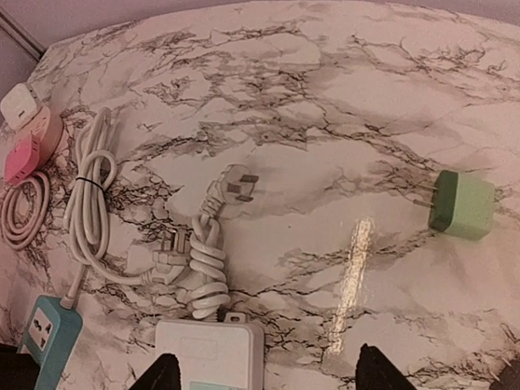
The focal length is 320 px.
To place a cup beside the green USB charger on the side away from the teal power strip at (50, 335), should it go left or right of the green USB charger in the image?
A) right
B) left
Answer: A
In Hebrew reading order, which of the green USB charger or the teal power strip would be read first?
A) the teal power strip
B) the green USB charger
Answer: B
